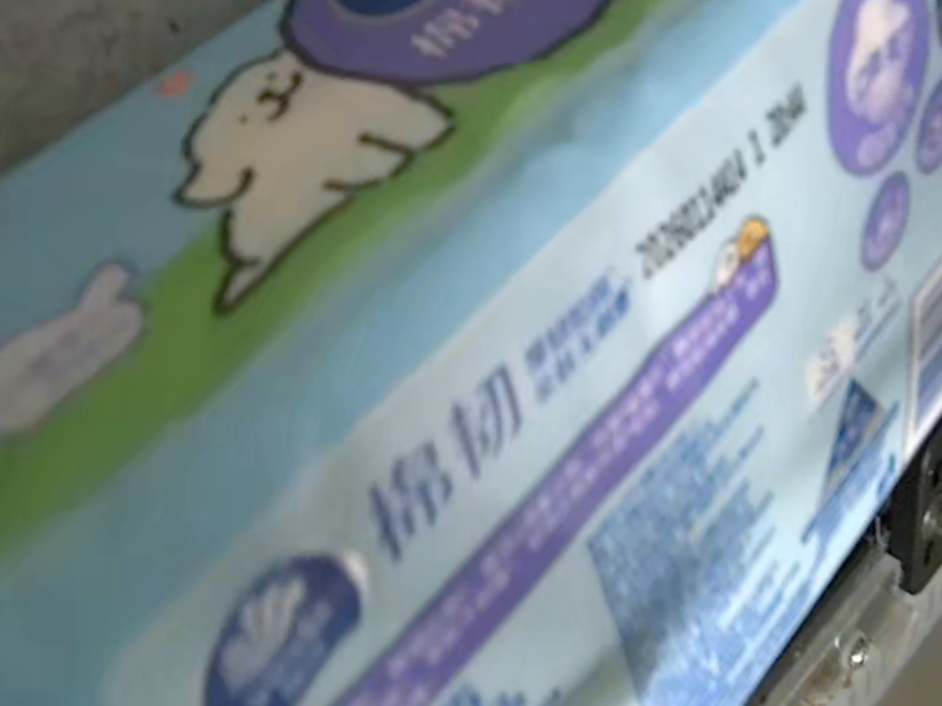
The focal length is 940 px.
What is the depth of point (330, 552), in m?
0.072
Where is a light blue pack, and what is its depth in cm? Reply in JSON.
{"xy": [369, 431], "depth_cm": 7.3}
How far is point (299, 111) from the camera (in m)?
0.092
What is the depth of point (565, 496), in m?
0.087
